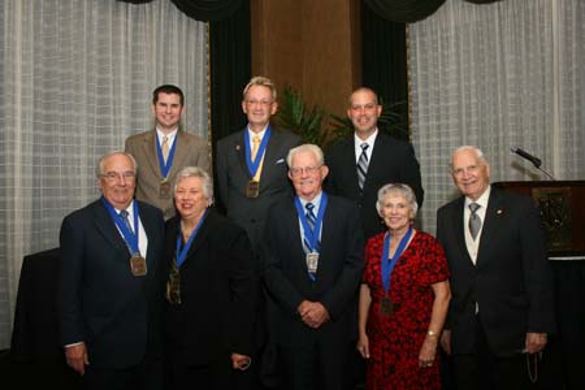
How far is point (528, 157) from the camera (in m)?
3.852
